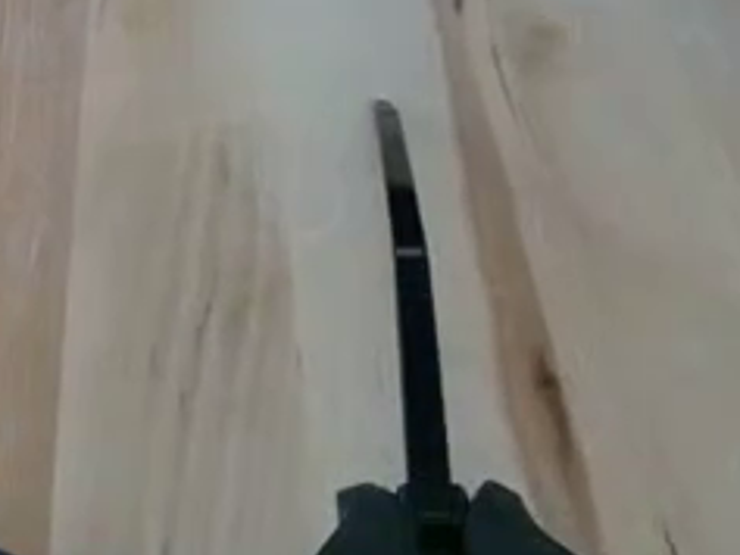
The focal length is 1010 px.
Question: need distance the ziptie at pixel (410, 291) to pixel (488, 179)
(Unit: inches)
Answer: roughly 1.3 in

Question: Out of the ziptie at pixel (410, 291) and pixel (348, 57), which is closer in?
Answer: the ziptie at pixel (410, 291)

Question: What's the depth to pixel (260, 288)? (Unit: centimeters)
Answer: roughly 19.0 cm

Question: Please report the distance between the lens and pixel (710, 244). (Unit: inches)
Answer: roughly 7.4 in

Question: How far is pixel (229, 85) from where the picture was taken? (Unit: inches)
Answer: roughly 9.0 in

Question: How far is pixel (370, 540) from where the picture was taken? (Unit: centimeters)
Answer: roughly 8.9 cm

